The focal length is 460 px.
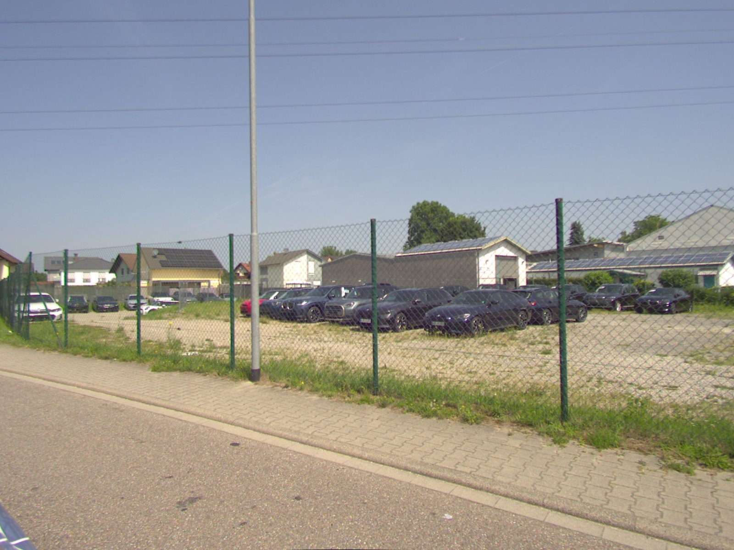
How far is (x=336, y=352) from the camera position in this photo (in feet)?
39.8

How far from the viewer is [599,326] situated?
61.5ft

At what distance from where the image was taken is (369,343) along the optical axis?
549 inches

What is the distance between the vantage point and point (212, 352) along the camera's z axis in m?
12.2

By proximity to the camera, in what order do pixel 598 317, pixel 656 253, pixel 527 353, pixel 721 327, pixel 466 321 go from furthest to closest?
pixel 656 253, pixel 598 317, pixel 721 327, pixel 466 321, pixel 527 353

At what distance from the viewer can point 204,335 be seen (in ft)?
54.5

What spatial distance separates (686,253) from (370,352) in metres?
64.9

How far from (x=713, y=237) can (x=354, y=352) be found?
213ft

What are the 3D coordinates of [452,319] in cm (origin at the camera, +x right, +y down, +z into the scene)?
(264, 134, 1444)

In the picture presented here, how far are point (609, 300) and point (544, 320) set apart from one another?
10.6 metres

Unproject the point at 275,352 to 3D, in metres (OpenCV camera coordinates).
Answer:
(-2.48, 2.04, 12.26)

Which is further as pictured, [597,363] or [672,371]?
[597,363]

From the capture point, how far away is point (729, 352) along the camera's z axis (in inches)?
445

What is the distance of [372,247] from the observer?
17.8ft

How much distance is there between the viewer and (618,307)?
88.4ft

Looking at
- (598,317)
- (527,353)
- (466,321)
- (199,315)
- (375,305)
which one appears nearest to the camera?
(375,305)

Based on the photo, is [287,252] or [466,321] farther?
[287,252]

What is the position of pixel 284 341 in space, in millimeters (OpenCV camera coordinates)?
(-2690, 2099, 14749)

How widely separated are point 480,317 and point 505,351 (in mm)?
2979

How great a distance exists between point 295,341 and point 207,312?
1572 centimetres

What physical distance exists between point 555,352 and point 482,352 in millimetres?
1816

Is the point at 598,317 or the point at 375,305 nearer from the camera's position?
the point at 375,305

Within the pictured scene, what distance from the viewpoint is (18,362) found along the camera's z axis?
8.30m
